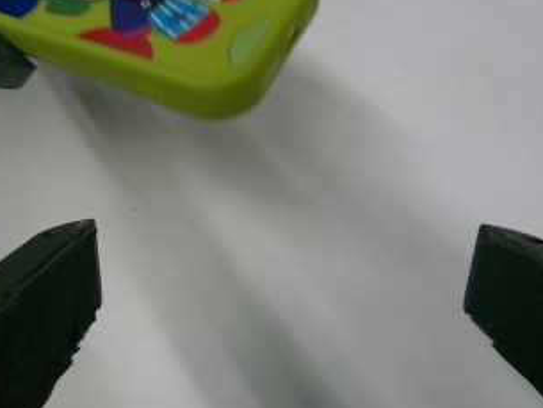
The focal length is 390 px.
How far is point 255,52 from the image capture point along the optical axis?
0.109 m

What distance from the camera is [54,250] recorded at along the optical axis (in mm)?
68

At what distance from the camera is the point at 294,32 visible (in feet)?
0.403

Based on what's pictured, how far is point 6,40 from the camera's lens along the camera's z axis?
0.118m

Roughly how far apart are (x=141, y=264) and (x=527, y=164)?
0.593 ft

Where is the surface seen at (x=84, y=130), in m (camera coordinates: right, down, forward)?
(-0.103, -0.040, 0.205)

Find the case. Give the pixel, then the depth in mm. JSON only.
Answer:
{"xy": [223, 63], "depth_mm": 107}

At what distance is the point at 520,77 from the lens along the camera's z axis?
210 mm

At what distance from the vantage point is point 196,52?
0.361ft

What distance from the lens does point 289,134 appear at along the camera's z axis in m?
0.198

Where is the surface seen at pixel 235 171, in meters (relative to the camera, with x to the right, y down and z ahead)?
(-0.018, -0.016, 0.189)

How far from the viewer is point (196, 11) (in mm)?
120

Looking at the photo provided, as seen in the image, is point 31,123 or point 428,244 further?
point 31,123

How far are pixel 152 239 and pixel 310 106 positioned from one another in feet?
0.350

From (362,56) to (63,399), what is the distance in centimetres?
22.2

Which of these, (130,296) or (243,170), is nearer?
(130,296)

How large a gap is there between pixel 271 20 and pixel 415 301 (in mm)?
117

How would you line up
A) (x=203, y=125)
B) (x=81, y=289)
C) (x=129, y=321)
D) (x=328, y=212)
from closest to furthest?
(x=81, y=289) < (x=129, y=321) < (x=328, y=212) < (x=203, y=125)
